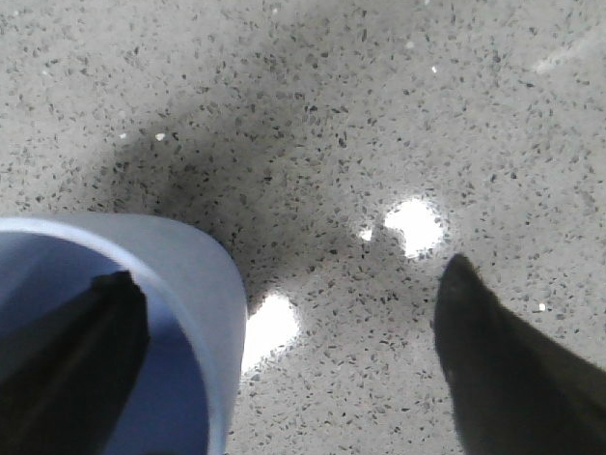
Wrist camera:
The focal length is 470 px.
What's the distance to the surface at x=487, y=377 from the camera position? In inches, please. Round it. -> 3 in
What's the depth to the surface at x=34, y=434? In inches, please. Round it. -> 3 in
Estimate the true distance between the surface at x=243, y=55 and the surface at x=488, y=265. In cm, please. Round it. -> 13 cm
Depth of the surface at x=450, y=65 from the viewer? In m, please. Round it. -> 0.19 m
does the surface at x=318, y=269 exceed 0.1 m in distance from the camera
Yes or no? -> yes
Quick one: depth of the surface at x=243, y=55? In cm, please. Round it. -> 19 cm
